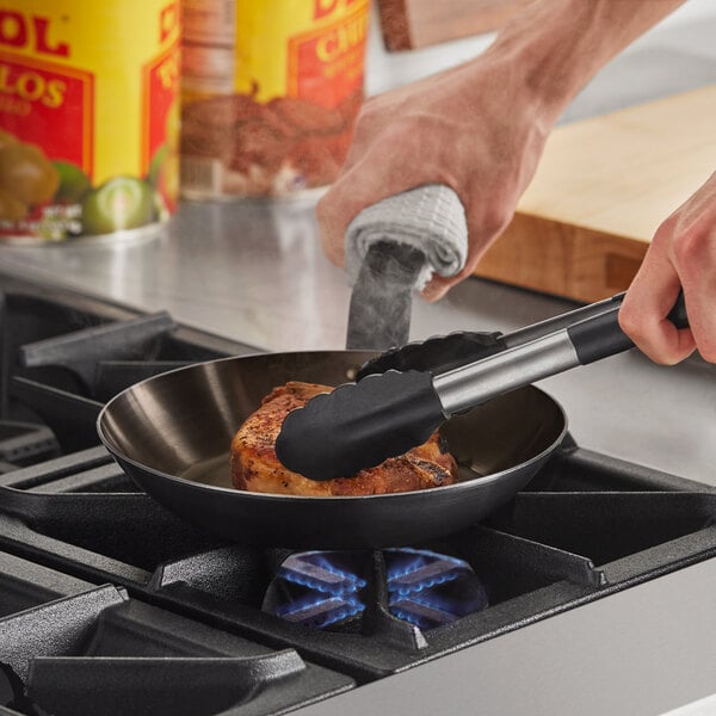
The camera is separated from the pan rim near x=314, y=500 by 1.09 m.
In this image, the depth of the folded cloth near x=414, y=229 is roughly 1.37 m.
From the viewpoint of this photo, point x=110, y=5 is 1.63 m away.
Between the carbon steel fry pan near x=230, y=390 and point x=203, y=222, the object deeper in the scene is point x=203, y=222.
